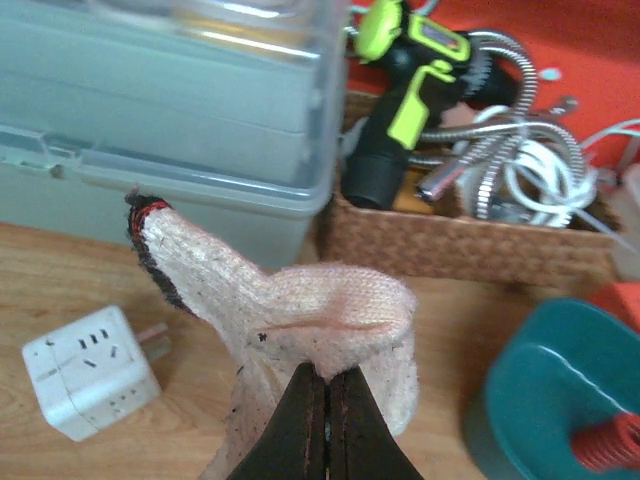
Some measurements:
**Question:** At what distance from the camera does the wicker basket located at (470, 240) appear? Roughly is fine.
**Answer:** Roughly 13 inches from the viewpoint.

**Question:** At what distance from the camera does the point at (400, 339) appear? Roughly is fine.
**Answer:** Roughly 4 inches from the viewpoint.

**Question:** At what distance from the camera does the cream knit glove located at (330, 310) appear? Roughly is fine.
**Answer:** Roughly 4 inches from the viewpoint.

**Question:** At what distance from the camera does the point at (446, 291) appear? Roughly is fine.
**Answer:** Roughly 15 inches from the viewpoint.

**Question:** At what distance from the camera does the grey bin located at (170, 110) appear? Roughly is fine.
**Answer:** Roughly 9 inches from the viewpoint.

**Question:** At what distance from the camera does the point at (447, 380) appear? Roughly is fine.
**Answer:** Roughly 13 inches from the viewpoint.

